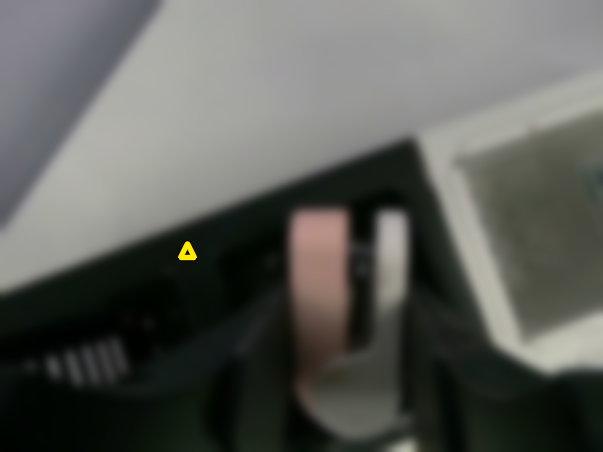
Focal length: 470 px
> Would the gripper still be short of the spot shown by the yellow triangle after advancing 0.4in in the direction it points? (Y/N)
Y
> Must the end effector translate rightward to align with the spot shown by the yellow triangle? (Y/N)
N
